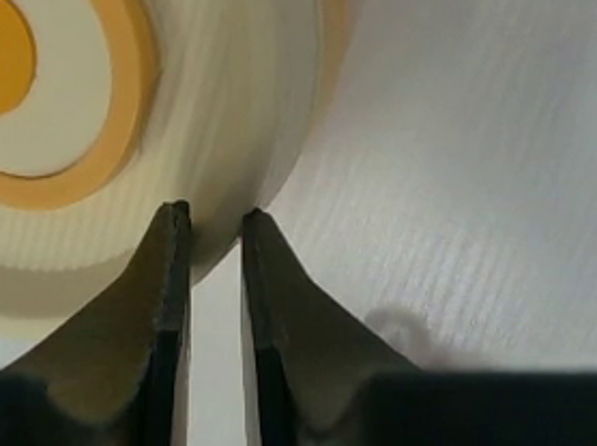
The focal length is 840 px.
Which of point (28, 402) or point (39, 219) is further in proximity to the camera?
point (39, 219)

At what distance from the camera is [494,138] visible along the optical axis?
0.20 m

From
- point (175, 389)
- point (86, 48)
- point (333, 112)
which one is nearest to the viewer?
point (175, 389)

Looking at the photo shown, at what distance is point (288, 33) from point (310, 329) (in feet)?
0.20

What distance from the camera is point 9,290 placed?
0.16 meters

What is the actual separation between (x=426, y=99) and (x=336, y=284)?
54 mm

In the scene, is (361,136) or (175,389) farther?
(361,136)

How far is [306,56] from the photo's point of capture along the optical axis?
0.468ft

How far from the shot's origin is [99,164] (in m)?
0.15

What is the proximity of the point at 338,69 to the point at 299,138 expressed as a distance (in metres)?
0.06

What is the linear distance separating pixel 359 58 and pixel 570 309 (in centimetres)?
7.8

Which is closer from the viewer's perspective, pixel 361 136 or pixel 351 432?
pixel 351 432

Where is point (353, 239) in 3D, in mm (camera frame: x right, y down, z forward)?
(13, 4, 216)

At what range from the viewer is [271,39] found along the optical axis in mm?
134

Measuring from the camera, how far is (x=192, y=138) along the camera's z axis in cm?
14.4

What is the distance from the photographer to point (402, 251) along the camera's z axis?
21.4 cm

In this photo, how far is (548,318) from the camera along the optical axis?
212 millimetres

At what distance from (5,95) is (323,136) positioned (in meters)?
0.09

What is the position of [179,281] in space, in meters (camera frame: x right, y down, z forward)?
(-0.016, 0.008, 0.113)

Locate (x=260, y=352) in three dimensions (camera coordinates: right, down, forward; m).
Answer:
(-0.004, 0.014, 0.092)

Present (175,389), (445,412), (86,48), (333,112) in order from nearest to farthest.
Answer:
1. (445,412)
2. (175,389)
3. (86,48)
4. (333,112)

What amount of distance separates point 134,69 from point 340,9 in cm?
7.1

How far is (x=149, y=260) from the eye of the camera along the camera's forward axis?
11.8 centimetres
